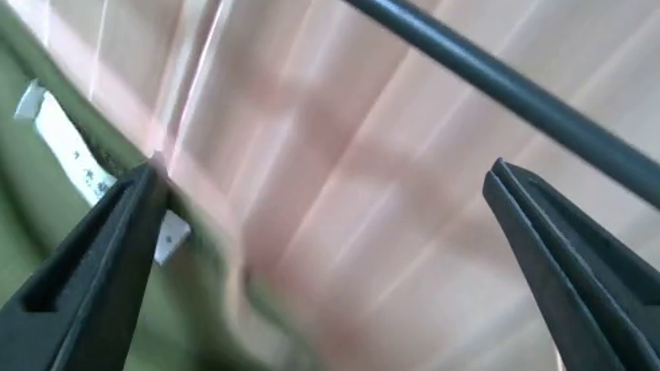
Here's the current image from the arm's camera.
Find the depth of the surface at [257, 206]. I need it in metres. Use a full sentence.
The surface at [257, 206] appears at a camera distance of 0.764 m.
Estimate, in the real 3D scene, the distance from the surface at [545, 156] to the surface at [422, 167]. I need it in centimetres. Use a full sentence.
A straight line from the surface at [545, 156] to the surface at [422, 167] would be 14.5 cm long.
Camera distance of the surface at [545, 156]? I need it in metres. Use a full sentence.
The z-distance from the camera to the surface at [545, 156] is 0.526 m.
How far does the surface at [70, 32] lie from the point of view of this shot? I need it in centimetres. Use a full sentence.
From the lens, the surface at [70, 32] is about 73.5 cm away.
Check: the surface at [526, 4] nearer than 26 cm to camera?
no
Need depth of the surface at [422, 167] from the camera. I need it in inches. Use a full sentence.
In this image, the depth of the surface at [422, 167] is roughly 23.5 in.
